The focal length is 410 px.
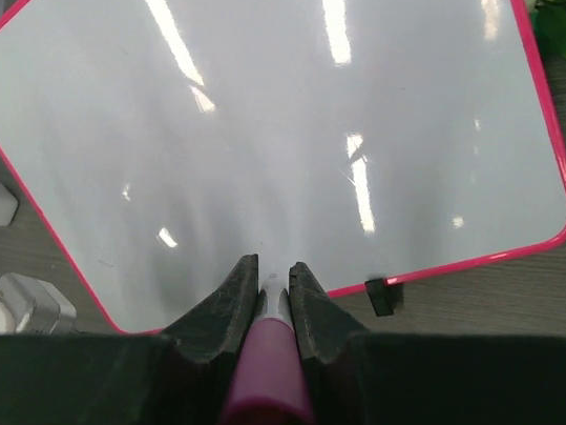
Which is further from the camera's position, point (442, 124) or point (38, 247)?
point (38, 247)

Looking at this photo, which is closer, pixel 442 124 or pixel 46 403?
pixel 46 403

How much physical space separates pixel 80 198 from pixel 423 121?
295 mm

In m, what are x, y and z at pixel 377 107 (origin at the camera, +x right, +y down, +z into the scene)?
(0.058, -0.064, 0.252)

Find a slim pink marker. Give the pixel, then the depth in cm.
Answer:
(264,375), 7.0 cm

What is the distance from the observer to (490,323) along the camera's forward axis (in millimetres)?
287

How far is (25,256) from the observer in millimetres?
580

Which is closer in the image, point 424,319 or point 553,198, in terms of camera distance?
point 553,198

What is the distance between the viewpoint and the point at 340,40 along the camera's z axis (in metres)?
0.24

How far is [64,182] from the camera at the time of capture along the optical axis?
364 mm

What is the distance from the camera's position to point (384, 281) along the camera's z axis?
0.973 ft

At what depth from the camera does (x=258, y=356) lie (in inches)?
3.09

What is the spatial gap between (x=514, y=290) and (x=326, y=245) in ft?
0.44

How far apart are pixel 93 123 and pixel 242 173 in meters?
0.13

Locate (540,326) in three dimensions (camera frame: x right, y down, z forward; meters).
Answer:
(0.172, 0.076, 0.272)

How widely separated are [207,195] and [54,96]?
148 mm

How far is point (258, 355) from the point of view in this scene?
0.08 m

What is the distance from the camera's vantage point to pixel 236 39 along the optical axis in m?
0.26
